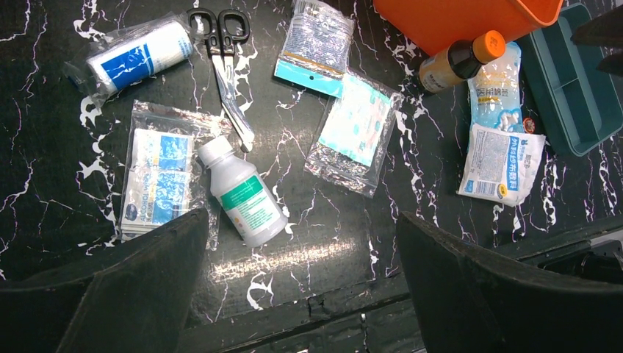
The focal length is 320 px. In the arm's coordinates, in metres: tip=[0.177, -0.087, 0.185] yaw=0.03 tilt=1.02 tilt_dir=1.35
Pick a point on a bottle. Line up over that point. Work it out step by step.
Bottle: at (239, 189)
Where the gripper would land: (245, 213)
Gap right in the picture: about -0.005 m
Gap up in the picture: about 0.021 m
Picture right, in the arm's axes = (cos(yaw), sin(yaw)) = (cos(0.03), sin(0.03)) = (1.000, 0.030)
Picture up, in the arm's axes = (-sin(yaw), cos(yaw)) = (-0.030, 1.000)
Move = gap right * picture right + gap up * picture up = -0.005 * (1.000, 0.030) + 0.021 * (-0.030, 1.000) = (-0.006, 0.021) m
Goal = tip + move = (0.177, -0.087) + (-0.006, 0.021) = (0.171, -0.066) m
Distance to move = sqrt((-0.006)^2 + 0.021^2) = 0.022 m
Lined up to begin with (within 0.02 m)? 0.022 >= 0.02, so no
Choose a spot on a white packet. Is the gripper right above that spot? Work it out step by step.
White packet: at (502, 162)
Where the gripper would land: (245, 213)
Gap right in the picture: about 0.333 m
Gap up in the picture: about 0.063 m
Picture right, in the arm's axes = (cos(yaw), sin(yaw)) = (cos(0.03), sin(0.03)) = (1.000, 0.030)
Picture up, in the arm's axes = (-sin(yaw), cos(yaw)) = (-0.030, 1.000)
Move = gap right * picture right + gap up * picture up = 0.333 * (1.000, 0.030) + 0.063 * (-0.030, 1.000) = (0.331, 0.073) m
Goal = tip + move = (0.177, -0.087) + (0.331, 0.073) = (0.508, -0.014) m
Distance to move = sqrt(0.331^2 + 0.073^2) = 0.339 m
Lined up (within 0.02 m)? 0.339 >= 0.02, so no
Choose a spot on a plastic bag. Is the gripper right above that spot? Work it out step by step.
Plastic bag: at (349, 146)
Where the gripper would land: (245, 213)
Gap right in the picture: about 0.123 m
Gap up in the picture: about 0.073 m
Picture right, in the arm's axes = (cos(yaw), sin(yaw)) = (cos(0.03), sin(0.03)) = (1.000, 0.030)
Picture up, in the arm's axes = (-sin(yaw), cos(yaw)) = (-0.030, 1.000)
Move = gap right * picture right + gap up * picture up = 0.123 * (1.000, 0.030) + 0.073 * (-0.030, 1.000) = (0.121, 0.077) m
Goal = tip + move = (0.177, -0.087) + (0.121, 0.077) = (0.298, -0.010) m
Distance to move = sqrt(0.121^2 + 0.077^2) = 0.143 m
Lined up (within 0.02 m)? 0.143 >= 0.02, so no
